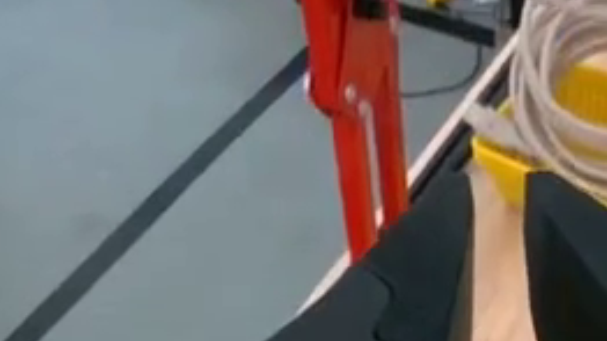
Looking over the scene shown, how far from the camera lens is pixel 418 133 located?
1.77 metres

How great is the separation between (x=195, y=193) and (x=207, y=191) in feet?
0.09

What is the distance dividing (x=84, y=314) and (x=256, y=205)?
419 millimetres

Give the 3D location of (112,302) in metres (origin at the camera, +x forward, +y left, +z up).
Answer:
(1.732, 0.395, -0.274)

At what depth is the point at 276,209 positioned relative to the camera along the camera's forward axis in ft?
5.80

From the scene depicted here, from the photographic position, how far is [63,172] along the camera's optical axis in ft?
6.75

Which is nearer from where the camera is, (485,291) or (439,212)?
(439,212)

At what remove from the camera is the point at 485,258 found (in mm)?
541

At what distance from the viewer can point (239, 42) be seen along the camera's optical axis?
2.22m

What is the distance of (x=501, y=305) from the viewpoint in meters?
0.52

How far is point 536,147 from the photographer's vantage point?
19.13 inches

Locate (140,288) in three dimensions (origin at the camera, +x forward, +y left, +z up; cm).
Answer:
(173.4, 33.9, -24.7)

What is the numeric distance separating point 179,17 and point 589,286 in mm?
2393

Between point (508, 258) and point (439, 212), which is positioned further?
point (508, 258)

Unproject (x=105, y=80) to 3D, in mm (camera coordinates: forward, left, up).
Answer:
(2268, 559, 267)

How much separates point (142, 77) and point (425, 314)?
2230 mm

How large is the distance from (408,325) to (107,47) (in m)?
2.42

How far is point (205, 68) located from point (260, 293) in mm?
793

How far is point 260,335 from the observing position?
156.7 centimetres

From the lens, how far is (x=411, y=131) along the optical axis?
1.78 meters
